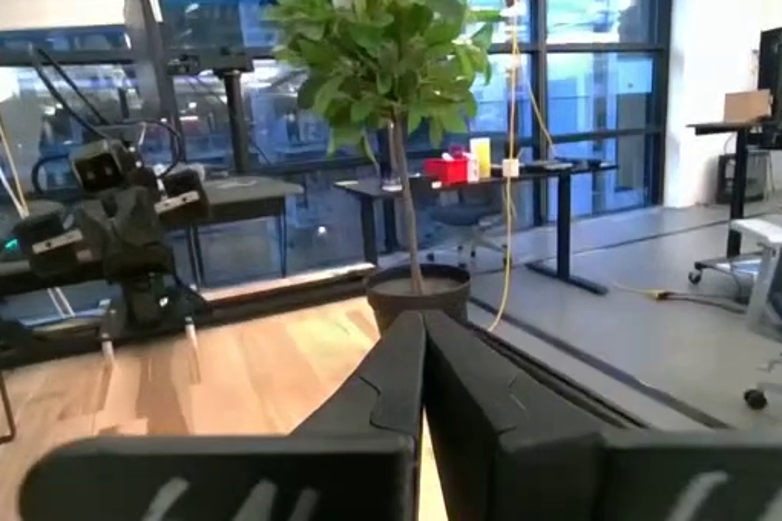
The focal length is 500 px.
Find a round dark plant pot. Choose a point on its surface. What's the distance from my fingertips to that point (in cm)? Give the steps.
Where the fingertips would meet: pixel (428, 332), depth ≈ 10.9 cm
Round dark plant pot: pixel (391, 296), depth ≈ 52.9 cm
Ahead = object depth − fingertip depth = 52.9 − 10.9 = 42.0 cm
Right of the fingertips ≈ 0.2 cm
Down from the fingertips ≈ 3.4 cm
Total distance = √(ahead² + right² + down²) = √(42.0² + 0.2² + 3.4²) = 42.1 cm
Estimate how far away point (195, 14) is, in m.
3.405
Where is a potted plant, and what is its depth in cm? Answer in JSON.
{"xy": [374, 25], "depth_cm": 43.2}
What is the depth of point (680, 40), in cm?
489.3
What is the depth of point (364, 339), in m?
0.677
